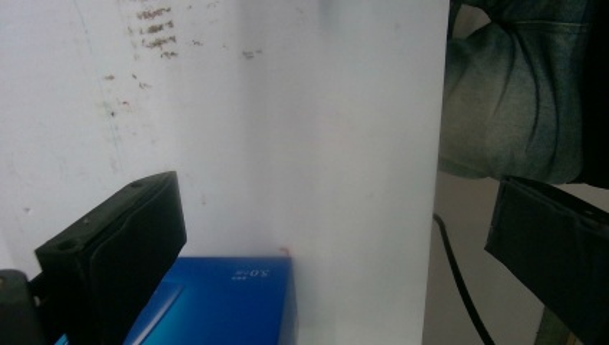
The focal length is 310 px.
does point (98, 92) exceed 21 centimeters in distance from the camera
yes
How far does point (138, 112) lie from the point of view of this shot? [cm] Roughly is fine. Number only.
28
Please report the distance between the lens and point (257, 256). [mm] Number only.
322
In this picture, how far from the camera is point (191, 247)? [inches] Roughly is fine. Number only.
13
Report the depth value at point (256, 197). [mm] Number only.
302
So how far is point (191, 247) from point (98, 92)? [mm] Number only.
170
